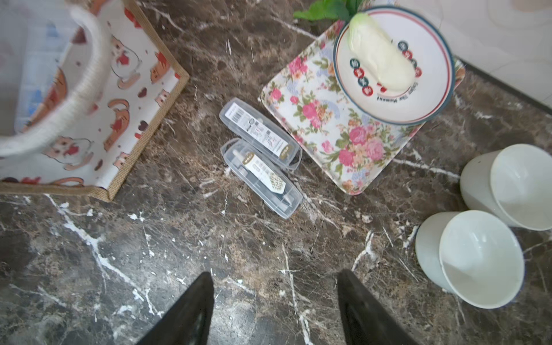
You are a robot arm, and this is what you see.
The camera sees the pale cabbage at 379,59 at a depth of 29 centimetres.
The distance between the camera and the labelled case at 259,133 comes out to 29 centimetres.
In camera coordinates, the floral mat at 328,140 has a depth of 31 centimetres.
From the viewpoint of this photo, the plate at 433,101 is 31 centimetres away.
